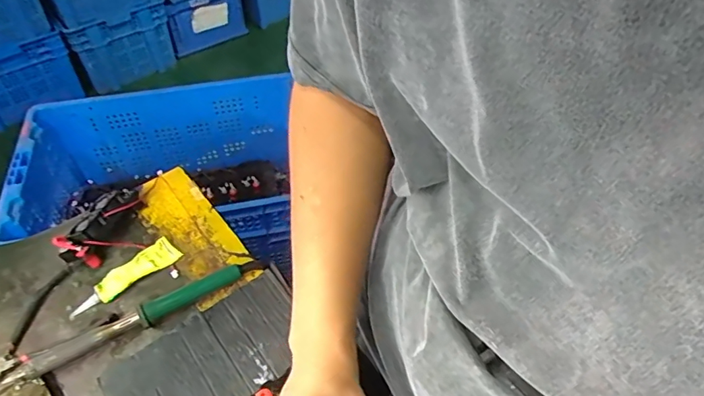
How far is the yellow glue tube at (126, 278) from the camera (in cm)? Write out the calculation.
Edge pixels: (69, 317), (174, 246)
True size ≈ 16.0 cm
Size in pixels = sqrt((174 - 69)^2 + (317 - 246)^2) = 127 px
Focal length ≈ 500 px
Distance = focal length * true size / size in pixels = 500 * 16.0 / 127 = 63.0 cm
